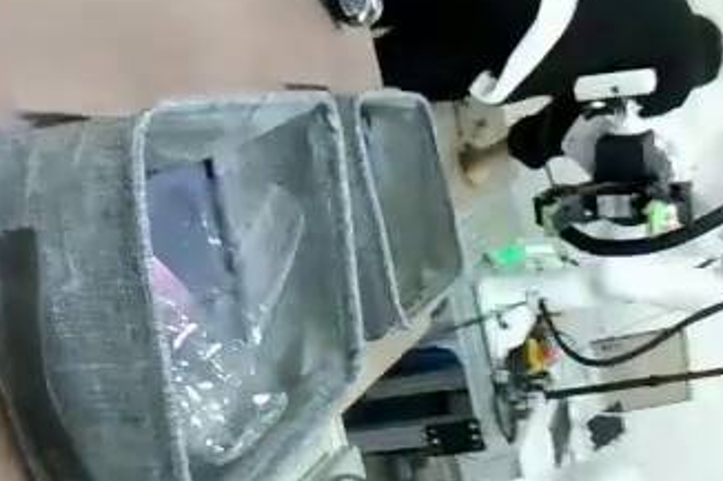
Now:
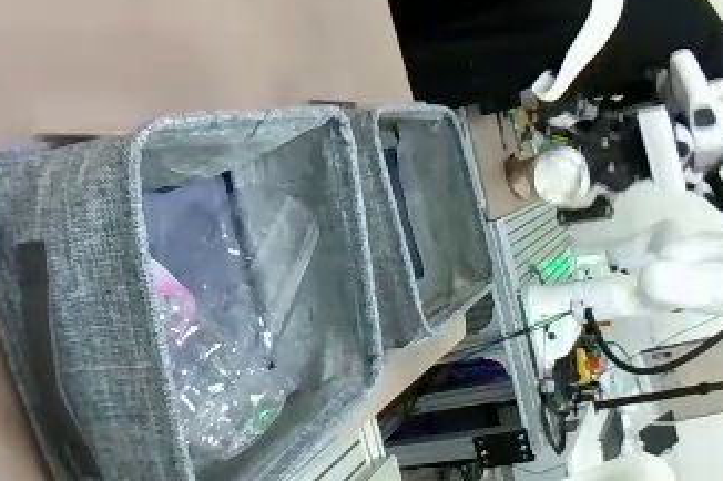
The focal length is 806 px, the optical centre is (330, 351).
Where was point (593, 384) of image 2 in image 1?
[543, 374]
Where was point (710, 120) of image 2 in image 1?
moved
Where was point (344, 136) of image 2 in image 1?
[332, 123]
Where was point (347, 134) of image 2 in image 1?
[334, 120]
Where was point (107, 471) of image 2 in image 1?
[96, 475]
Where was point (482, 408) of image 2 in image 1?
[432, 396]
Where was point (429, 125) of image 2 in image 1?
[402, 112]
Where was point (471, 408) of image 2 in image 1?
[421, 396]
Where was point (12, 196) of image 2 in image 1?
out of view
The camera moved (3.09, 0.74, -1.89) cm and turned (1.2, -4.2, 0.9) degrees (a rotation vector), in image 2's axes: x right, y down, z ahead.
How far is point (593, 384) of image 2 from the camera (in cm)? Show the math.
In image 1: (543, 374)
Lens distortion: too large to triangulate
Estimated depth ~ 230.9 cm
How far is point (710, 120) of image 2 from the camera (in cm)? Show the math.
In image 1: it moved, so can't triangulate
Estimated depth ~ 66.8 cm
